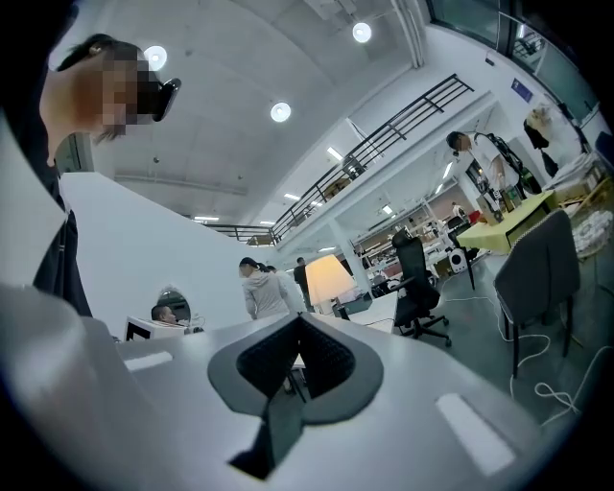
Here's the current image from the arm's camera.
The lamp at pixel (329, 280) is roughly 0.163 metres across.
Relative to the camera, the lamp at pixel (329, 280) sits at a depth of 0.534 metres.
